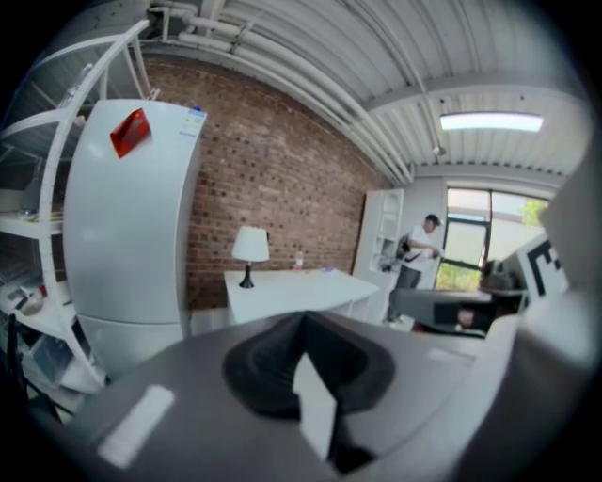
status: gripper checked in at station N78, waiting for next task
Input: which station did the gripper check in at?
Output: it checked in at station N78.
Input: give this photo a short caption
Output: fisheye view of a brick-walled workspace
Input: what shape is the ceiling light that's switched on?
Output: a long, thin rectangle
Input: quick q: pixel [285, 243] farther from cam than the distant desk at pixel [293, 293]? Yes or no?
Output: Yes
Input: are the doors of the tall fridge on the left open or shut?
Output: the fridge doors are shut.
